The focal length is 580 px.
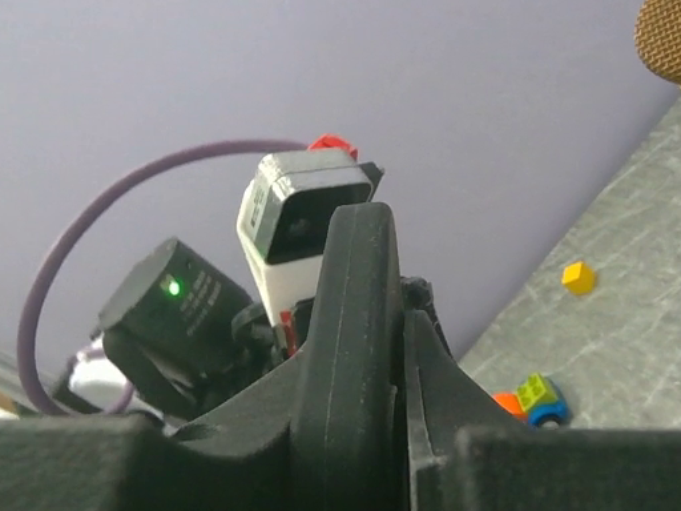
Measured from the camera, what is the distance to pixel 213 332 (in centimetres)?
28.4

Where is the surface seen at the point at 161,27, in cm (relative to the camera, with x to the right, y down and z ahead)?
(-19.9, -25.7, 66.8)

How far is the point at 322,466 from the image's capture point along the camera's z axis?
0.233 ft

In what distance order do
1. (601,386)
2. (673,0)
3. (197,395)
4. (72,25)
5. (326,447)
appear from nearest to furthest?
(326,447) → (673,0) → (197,395) → (601,386) → (72,25)

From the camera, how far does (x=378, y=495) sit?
0.07 metres

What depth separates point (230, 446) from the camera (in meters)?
0.07

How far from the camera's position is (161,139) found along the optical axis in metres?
0.70

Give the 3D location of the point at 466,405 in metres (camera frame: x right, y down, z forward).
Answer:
(0.019, 0.022, 0.085)

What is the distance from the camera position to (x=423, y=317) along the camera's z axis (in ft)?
0.45

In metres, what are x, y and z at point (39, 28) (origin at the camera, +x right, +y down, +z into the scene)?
(-0.326, -0.248, 0.660)

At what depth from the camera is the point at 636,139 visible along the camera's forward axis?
0.75 metres

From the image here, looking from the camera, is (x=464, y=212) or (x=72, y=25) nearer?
(x=72, y=25)

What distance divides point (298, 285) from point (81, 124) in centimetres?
55.2

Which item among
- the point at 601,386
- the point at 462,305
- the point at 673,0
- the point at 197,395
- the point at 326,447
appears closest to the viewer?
the point at 326,447

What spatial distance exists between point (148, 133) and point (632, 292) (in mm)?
570

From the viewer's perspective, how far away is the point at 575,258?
0.69m

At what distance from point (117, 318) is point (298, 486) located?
0.22m

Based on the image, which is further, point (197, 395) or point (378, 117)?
point (378, 117)

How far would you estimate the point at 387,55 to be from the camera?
694mm

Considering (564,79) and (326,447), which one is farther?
(564,79)

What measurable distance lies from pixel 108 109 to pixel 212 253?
20.3cm

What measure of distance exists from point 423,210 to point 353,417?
692 millimetres

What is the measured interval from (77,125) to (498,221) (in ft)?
1.74
